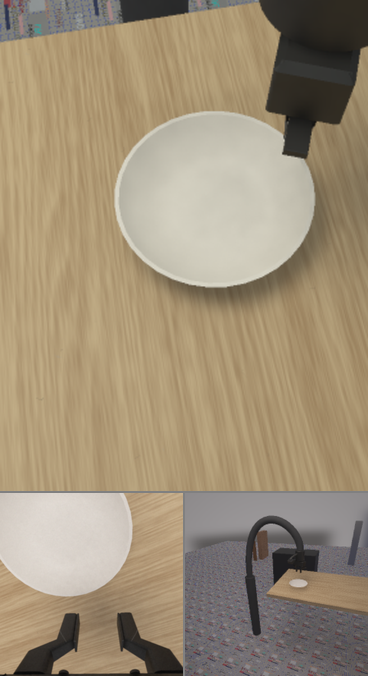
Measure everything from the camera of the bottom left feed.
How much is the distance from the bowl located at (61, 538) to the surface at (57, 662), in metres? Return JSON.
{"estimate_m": 0.226}
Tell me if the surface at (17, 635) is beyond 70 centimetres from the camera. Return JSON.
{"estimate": false}
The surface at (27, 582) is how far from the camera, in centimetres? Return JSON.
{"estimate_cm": 19.9}
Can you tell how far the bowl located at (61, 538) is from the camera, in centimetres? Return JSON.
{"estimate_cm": 19.7}
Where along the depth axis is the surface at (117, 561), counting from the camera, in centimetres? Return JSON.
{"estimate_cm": 18.9}
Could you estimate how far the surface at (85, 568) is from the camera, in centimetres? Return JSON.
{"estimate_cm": 21.0}
